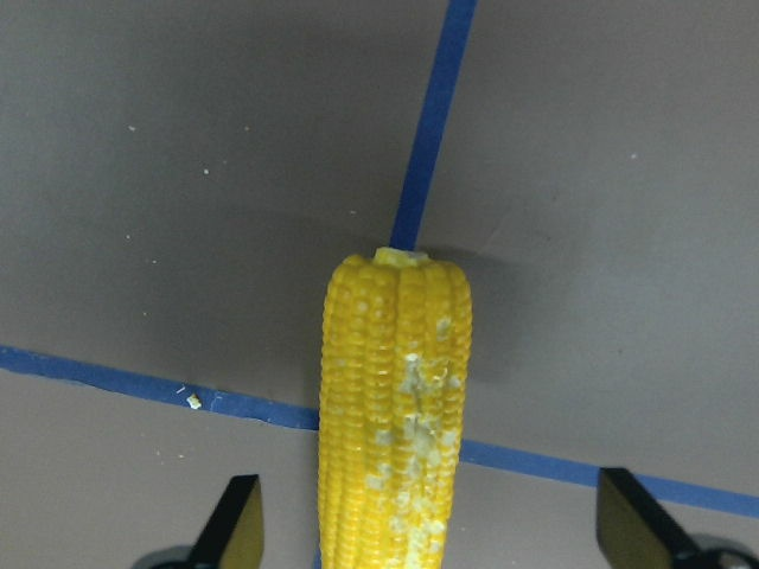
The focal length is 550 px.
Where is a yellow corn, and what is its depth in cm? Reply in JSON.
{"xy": [399, 403], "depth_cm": 17.6}
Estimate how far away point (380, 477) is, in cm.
18.2
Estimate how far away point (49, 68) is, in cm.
19.6
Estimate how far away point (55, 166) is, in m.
0.202
